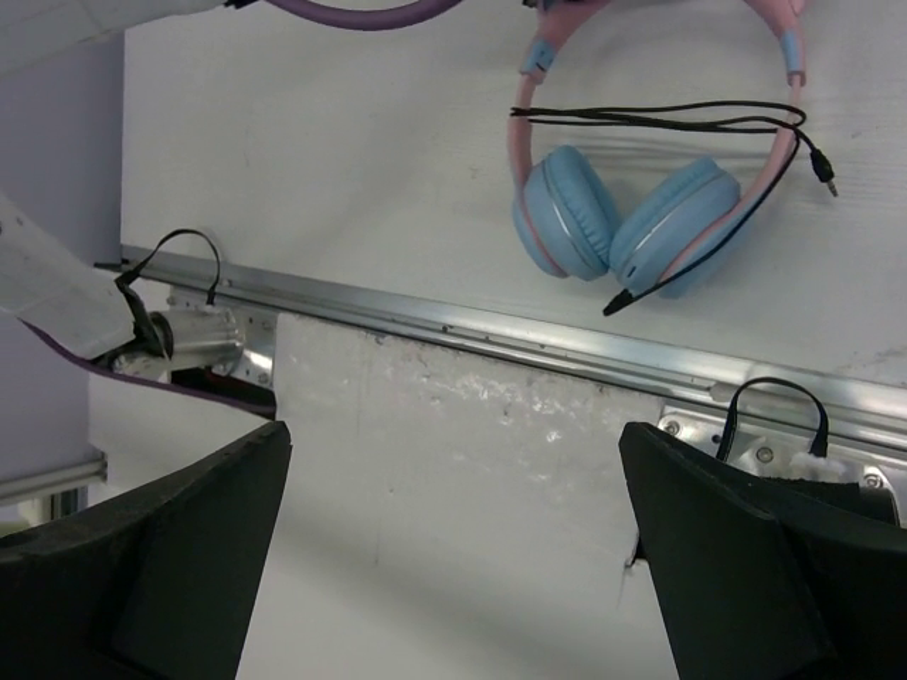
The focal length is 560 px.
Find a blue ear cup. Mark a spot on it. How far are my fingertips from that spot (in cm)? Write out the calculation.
Where the fingertips would meet: at (452, 431), depth ~ 14.9 cm
Blue ear cup: at (571, 208), depth ~ 33.5 cm
Forward = object depth - fingertip depth = 33.5 - 14.9 = 18.6 cm
Right of the fingertips ~ 6.9 cm
Down from the fingertips ~ -10.4 cm
Distance = sqrt(forward**2 + right**2 + down**2) = sqrt(18.6**2 + 6.9**2 + (-10.4)**2) = 22.4 cm
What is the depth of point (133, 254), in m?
0.756
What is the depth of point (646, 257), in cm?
32.0
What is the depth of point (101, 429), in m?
0.828
